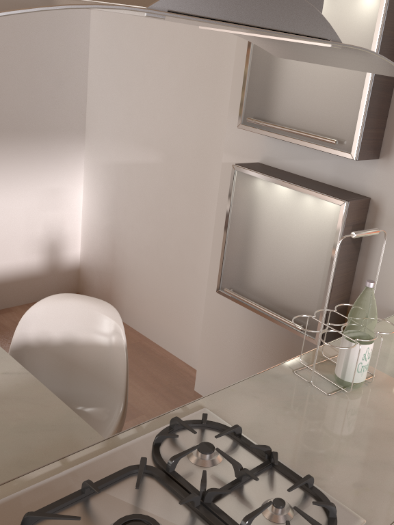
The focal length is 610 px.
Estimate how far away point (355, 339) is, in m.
1.669
